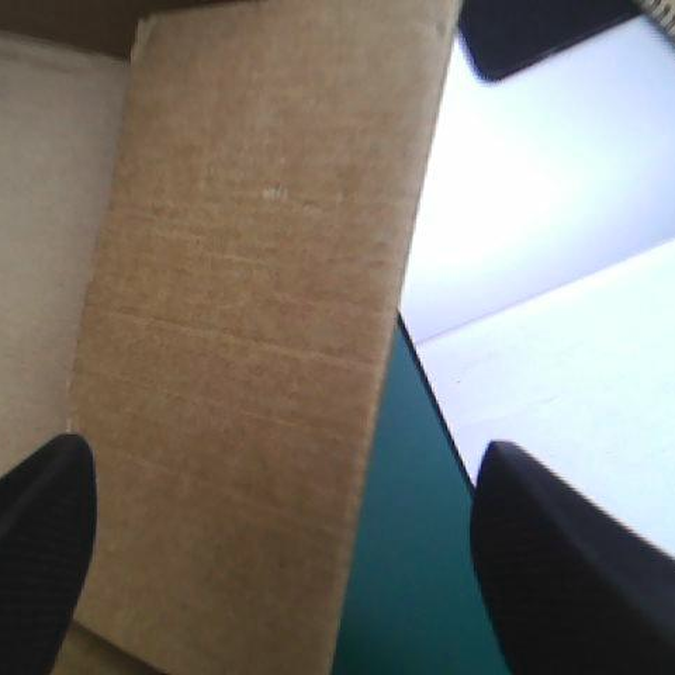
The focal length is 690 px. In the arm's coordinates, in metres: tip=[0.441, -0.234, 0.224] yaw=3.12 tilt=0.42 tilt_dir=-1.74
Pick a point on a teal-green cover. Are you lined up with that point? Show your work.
Teal-green cover: pixel (412, 615)
Spot straight below the gripper: (269, 446)
Offset right in the image: about 0.066 m
Offset up in the image: about -0.083 m
Image right, in the arm's axes = (cos(yaw), sin(yaw)) = (cos(3.12), sin(3.12)) = (-1.000, 0.022)
Image up, in the arm's axes = (-sin(yaw), cos(yaw)) = (-0.022, -1.000)
Move = offset right * image right + offset up * image up = 0.066 * (-1.000, 0.022) + (-0.083) * (-0.022, -1.000) = (-0.064, 0.084) m
New position = tip + move = (0.441, -0.234) + (-0.064, 0.084) = (0.377, -0.150) m
Distance to move = sqrt((-0.064)^2 + 0.084^2) = 0.106 m
Lined up (within 0.02 m)? 0.106 >= 0.02, so no
